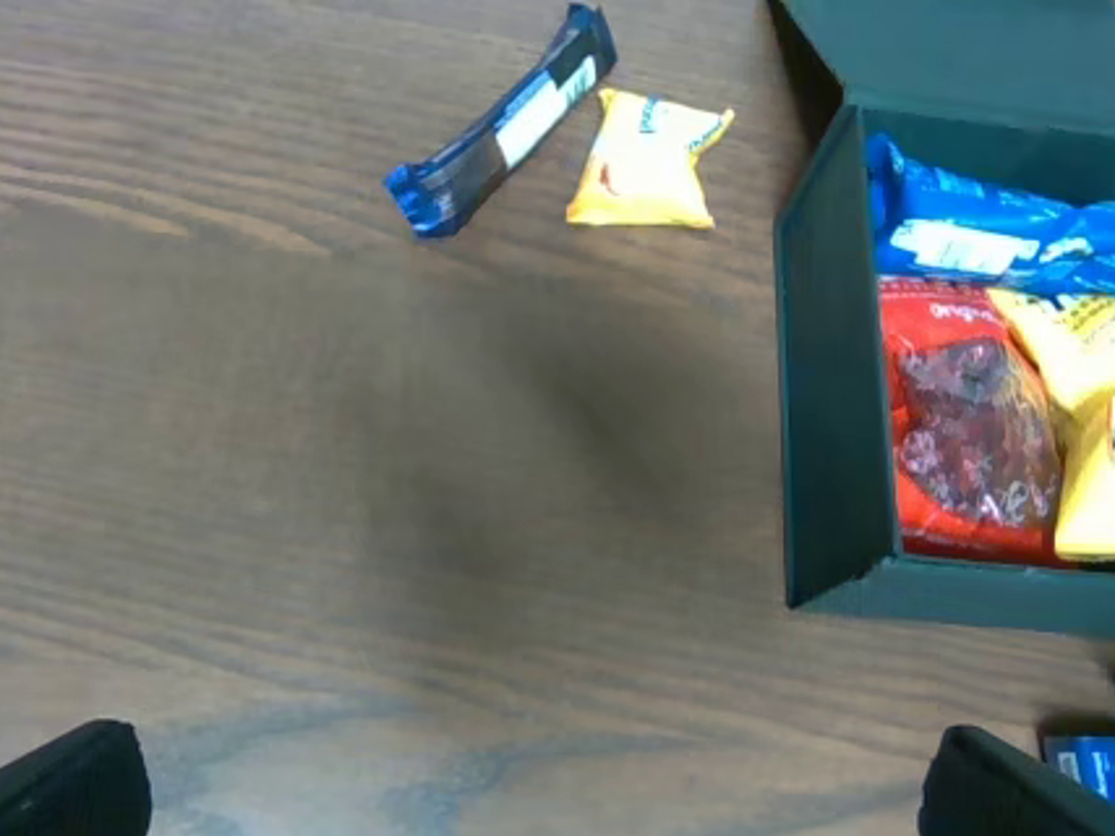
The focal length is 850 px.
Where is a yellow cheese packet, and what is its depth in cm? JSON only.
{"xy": [641, 186], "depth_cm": 36.4}
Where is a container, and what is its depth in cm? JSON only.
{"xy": [1024, 92], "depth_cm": 33.4}
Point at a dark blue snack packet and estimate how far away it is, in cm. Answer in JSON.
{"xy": [437, 186], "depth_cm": 35.4}
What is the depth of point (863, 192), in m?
0.305
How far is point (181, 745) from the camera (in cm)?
29.5
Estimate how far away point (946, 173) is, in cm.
32.4
